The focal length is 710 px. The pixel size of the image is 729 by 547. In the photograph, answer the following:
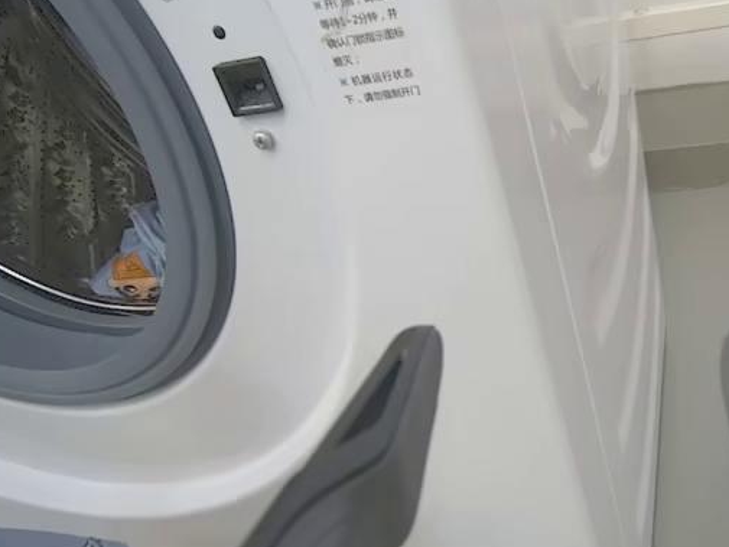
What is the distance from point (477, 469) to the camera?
341mm

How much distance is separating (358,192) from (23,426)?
31.9cm

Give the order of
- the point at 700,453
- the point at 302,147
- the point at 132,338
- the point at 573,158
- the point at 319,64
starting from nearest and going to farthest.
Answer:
the point at 319,64
the point at 302,147
the point at 573,158
the point at 132,338
the point at 700,453

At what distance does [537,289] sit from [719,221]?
66.6cm

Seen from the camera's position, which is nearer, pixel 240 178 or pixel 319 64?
pixel 319 64

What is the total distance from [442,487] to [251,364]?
0.113 meters

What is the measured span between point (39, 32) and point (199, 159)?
0.396 meters

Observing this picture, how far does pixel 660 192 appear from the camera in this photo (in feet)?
3.002

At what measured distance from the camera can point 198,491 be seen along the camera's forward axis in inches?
17.68

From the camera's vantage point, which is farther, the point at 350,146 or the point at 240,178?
the point at 240,178

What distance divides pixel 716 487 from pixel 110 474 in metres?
0.442

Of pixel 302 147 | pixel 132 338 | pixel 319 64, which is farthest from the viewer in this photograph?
pixel 132 338

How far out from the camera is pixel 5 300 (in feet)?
1.677

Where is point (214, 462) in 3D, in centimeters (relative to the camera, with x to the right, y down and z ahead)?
(-8.1, 10.6, 44.2)

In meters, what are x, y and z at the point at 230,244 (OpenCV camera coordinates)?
(-0.057, -0.013, 0.340)

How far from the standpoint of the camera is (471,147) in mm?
240

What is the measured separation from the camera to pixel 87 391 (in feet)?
1.430

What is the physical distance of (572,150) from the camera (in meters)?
0.340

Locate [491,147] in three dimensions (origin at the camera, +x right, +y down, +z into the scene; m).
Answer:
(0.043, -0.044, 0.241)

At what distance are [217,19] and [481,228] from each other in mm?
121

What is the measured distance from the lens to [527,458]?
324 mm

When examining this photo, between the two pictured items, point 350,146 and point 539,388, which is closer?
point 350,146

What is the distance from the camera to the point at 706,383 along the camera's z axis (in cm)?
62.9
